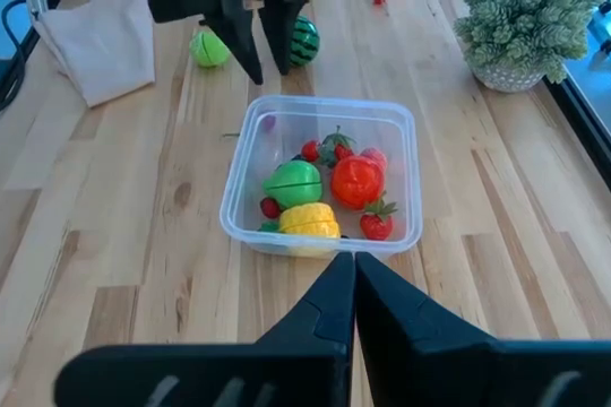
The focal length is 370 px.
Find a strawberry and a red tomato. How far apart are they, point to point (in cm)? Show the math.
Strawberry: pixel (377, 221), depth ≈ 35.8 cm
Red tomato: pixel (356, 179), depth ≈ 36.0 cm
Offset in the image plane ≈ 4.5 cm
Depth offset = 36.0 − 35.8 = 0.2 cm
Total distance = √(offset in the image plane² + depth offset²) = √(4.5² + 0.2²) = 4.5 cm
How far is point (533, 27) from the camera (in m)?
0.396
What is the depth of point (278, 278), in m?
0.346
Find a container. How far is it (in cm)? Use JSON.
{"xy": [289, 120], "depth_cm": 39.7}
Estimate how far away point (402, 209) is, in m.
0.380
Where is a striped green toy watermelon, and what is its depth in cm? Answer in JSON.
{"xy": [307, 40], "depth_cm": 47.6}
